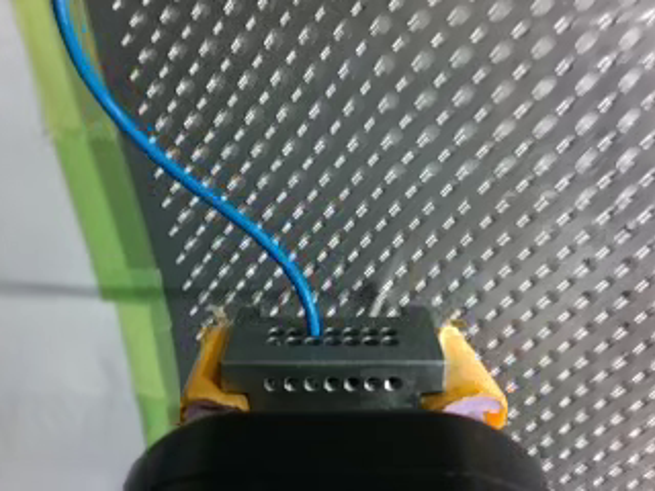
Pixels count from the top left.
The depth of point <56, 164> minus the depth of the dark grey connector block located at <330, 371> comes out to 30.3 cm.
The direct distance between point <215, 375> and the dark grey connector block located at <330, 371> works out to 2.3 cm.
Between point <46, 248> and point <215, 375>, the object deeper in the scene is point <46, 248>.
